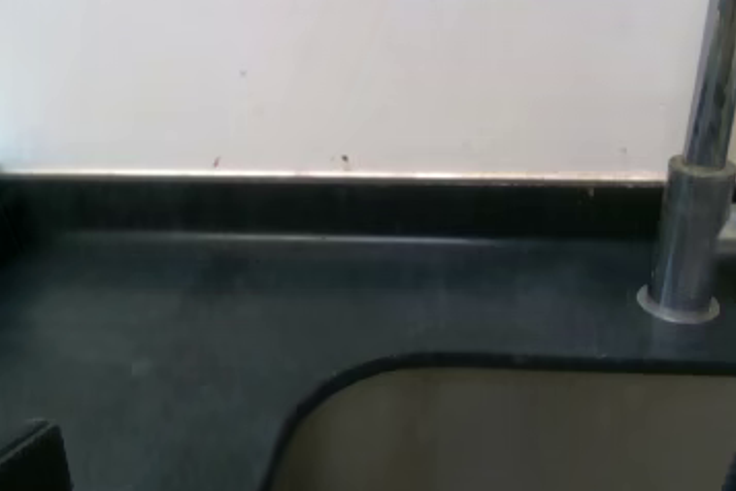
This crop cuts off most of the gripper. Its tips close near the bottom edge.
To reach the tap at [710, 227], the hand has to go right.
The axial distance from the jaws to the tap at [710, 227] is 11 inches.
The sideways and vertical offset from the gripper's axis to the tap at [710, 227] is 7 inches to the right and 4 inches down.
